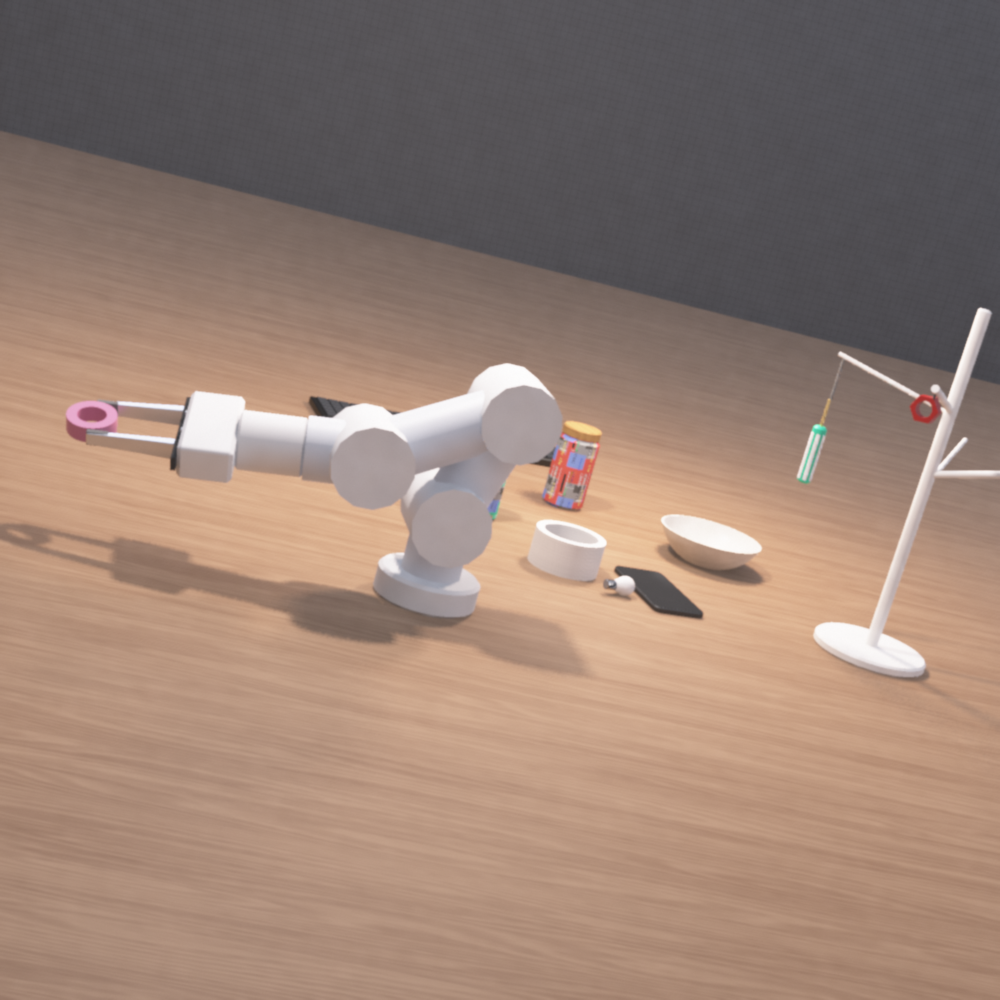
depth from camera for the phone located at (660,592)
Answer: ~2.19 m.
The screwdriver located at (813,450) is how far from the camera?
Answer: ~2.20 m.
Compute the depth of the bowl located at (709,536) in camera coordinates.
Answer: ~2.49 m.
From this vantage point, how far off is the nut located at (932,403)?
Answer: ~2.03 m.
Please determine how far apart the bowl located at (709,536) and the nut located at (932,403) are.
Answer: ~0.54 m.
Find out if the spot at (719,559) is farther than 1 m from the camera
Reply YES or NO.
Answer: YES.
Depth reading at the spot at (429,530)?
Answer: ~1.86 m.
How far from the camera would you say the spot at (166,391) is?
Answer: ~2.57 m.
